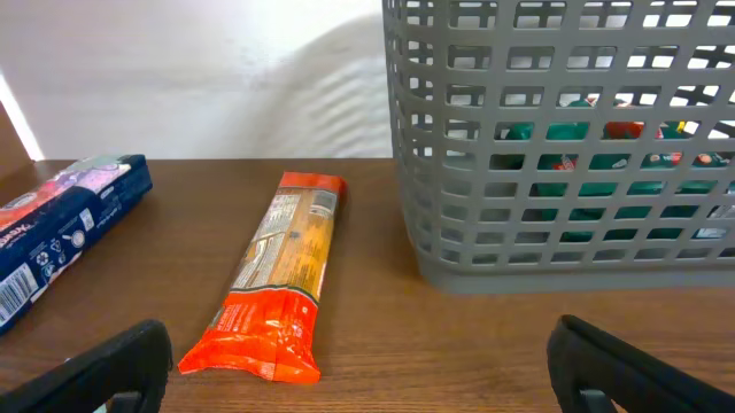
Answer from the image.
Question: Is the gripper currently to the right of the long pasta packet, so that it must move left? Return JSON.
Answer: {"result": true}

